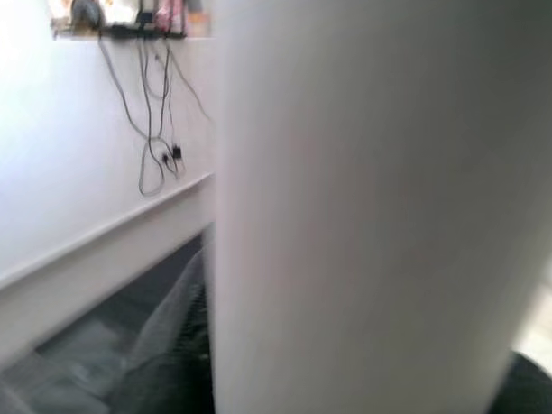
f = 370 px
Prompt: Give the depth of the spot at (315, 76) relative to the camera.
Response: 4.3 cm

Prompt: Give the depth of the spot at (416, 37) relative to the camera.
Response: 4.1 cm

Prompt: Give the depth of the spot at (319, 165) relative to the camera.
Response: 4.6 cm

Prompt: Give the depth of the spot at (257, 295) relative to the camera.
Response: 5.7 cm

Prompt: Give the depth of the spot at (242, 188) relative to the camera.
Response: 5.2 cm

